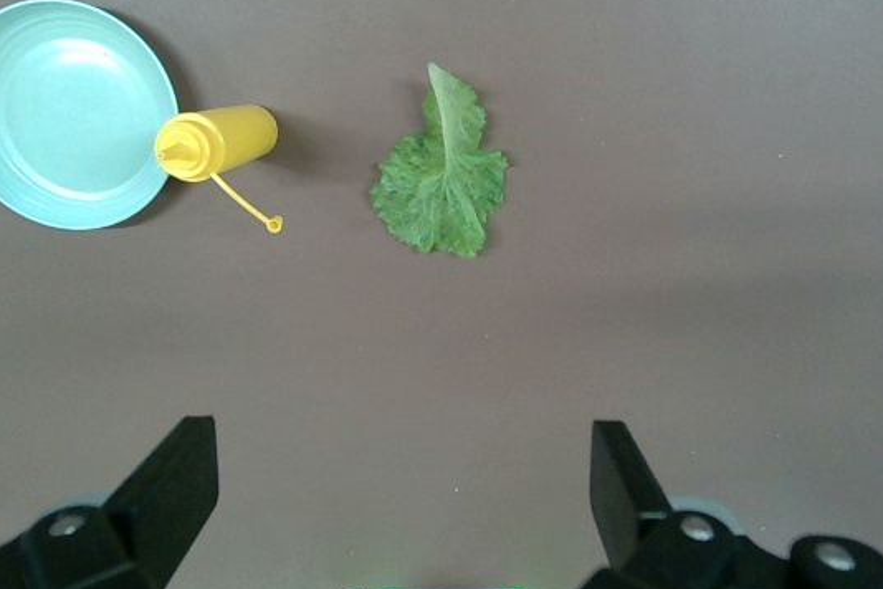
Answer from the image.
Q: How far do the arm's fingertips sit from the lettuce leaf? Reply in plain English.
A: The gap is 0.412 m.
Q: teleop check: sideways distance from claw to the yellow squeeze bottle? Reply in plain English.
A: Approximately 0.155 m to the left.
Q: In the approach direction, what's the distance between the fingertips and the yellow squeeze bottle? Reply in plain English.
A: 0.275 m.
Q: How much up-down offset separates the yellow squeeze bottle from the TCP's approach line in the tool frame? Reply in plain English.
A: Around 0.066 m up, I think.
